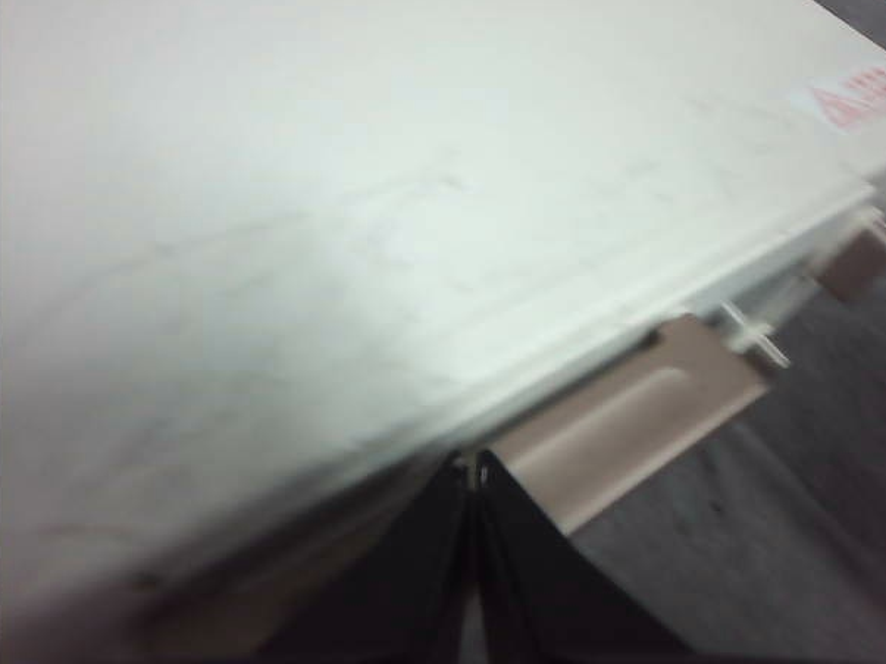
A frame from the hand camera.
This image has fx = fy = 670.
The sideways correction needed to align the end effector with the handle is 35 mm right.
Along the tool axis, the handle sits beyond the tool tip by 10 mm.
